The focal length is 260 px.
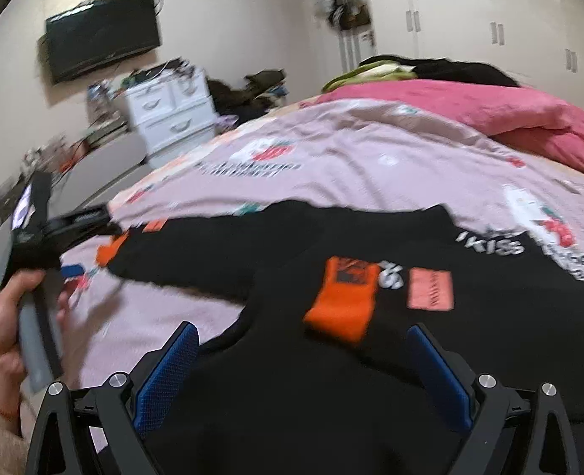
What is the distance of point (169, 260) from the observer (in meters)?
0.299

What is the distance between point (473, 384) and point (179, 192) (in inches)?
20.11

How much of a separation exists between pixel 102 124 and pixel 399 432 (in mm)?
1585

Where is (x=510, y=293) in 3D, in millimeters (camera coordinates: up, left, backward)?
(-51, -217, -184)

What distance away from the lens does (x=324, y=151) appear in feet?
1.646

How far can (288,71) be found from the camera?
2.515m

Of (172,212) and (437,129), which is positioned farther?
(437,129)

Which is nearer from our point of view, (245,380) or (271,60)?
(245,380)

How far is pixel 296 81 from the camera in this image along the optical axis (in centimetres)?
268.1

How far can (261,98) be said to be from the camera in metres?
1.874

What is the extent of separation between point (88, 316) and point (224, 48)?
7.650 ft

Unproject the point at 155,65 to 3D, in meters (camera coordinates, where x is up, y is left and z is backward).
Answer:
(1.080, 0.852, -1.180)

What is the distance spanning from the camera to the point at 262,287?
23.3 cm

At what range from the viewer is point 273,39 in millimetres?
2160

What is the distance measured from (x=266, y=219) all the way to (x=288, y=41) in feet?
9.828

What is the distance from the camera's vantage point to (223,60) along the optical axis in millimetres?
1798

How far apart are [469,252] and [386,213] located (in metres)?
0.116

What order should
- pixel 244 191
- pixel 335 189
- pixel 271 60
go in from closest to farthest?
pixel 335 189, pixel 244 191, pixel 271 60

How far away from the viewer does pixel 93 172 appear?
3.195ft

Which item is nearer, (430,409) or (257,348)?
(430,409)

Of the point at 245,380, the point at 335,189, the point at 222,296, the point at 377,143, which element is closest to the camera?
the point at 245,380

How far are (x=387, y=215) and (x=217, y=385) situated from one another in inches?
10.36

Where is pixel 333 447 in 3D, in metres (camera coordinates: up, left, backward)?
(-0.128, -0.024, -0.118)
